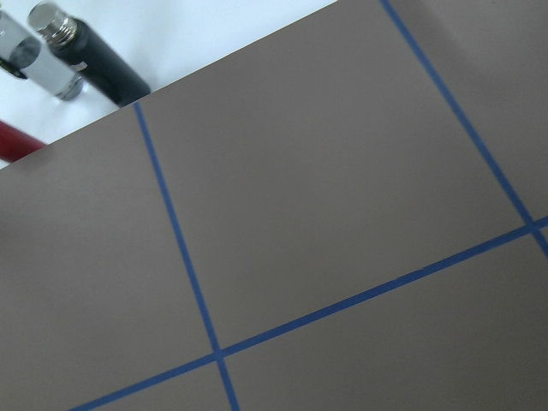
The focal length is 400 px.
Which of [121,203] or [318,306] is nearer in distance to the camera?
[318,306]

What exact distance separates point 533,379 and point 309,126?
0.386 metres

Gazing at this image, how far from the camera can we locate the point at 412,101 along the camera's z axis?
0.516m

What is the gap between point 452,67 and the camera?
515mm

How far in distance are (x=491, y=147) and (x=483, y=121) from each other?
0.118 ft

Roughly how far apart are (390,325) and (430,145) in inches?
8.83

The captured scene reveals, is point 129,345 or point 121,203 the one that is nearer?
point 129,345

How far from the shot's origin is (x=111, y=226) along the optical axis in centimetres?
57.0

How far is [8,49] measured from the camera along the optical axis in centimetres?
61.6

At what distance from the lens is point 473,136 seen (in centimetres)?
48.7

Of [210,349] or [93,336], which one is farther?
[93,336]

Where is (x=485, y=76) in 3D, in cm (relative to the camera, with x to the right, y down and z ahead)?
(26.6, -16.6, 50.3)

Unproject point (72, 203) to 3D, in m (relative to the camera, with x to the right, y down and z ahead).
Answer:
(-0.302, -0.007, 0.594)

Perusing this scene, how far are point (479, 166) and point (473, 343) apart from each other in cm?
20.4

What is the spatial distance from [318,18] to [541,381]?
0.531 meters

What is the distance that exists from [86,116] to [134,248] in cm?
30.4

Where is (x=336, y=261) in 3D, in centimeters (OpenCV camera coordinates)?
(7.6, 6.6, 48.6)

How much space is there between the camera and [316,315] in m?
0.476

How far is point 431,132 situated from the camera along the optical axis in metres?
0.500

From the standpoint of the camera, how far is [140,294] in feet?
1.747

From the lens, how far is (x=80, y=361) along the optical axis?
20.79 inches
